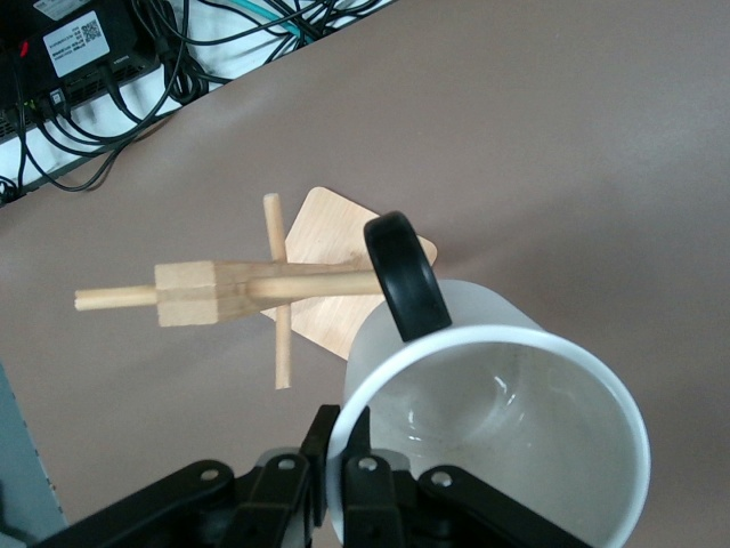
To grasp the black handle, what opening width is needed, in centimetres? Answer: Maybe 1.5 cm.
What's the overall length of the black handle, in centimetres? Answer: I'd put the black handle at 3.6 cm.
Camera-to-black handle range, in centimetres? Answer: Close to 12.1 cm.
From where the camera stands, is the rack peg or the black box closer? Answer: The rack peg sits closer.
